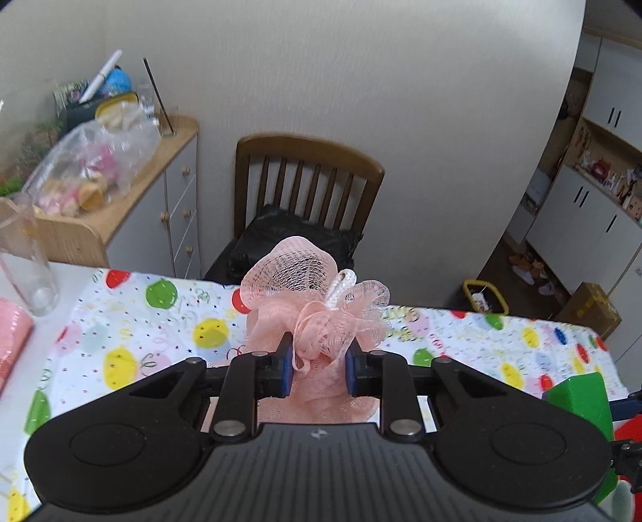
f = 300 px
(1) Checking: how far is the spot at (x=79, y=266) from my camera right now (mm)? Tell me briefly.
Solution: The spot at (x=79, y=266) sits 333 mm from the camera.
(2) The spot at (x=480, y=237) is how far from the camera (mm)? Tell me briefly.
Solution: Measured from the camera, the spot at (x=480, y=237) is 1178 mm away.
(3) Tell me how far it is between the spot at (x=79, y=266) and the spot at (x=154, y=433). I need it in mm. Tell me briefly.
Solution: The Euclidean distance from the spot at (x=79, y=266) to the spot at (x=154, y=433) measures 418 mm.
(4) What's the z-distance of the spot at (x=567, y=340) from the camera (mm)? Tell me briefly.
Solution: The spot at (x=567, y=340) appears at a camera distance of 428 mm.
